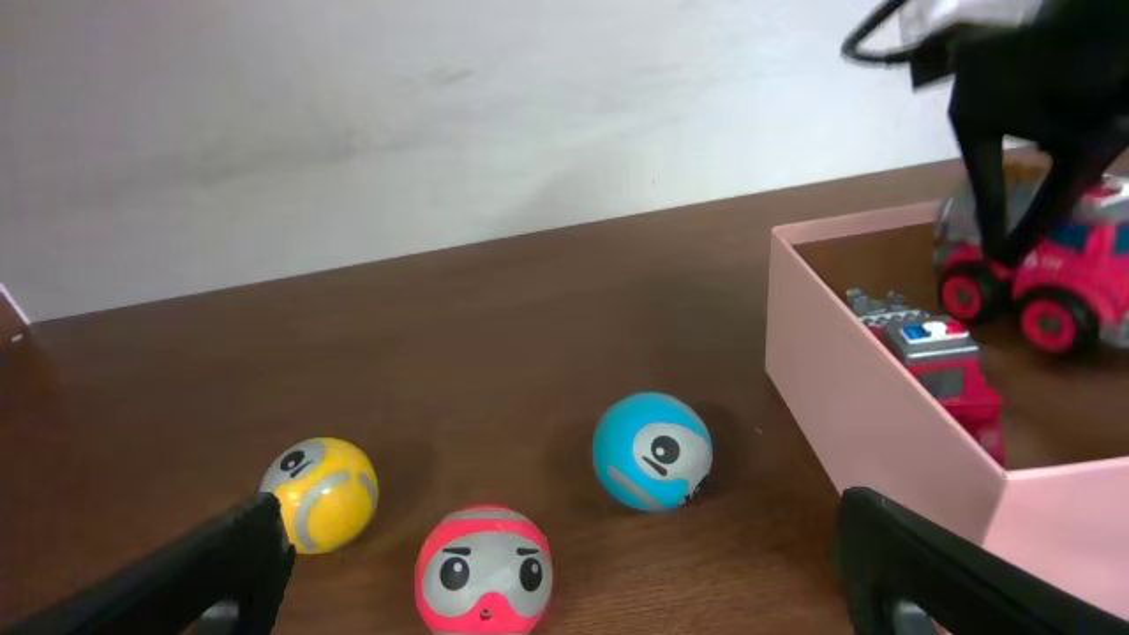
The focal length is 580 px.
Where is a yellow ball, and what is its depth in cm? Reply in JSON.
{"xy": [320, 477], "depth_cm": 27.7}
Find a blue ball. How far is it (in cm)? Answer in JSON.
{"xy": [653, 447], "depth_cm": 26.3}
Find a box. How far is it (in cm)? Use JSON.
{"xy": [1041, 508], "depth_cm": 17.3}
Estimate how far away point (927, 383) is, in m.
0.264
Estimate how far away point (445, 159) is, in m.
0.570
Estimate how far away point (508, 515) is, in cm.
24.0
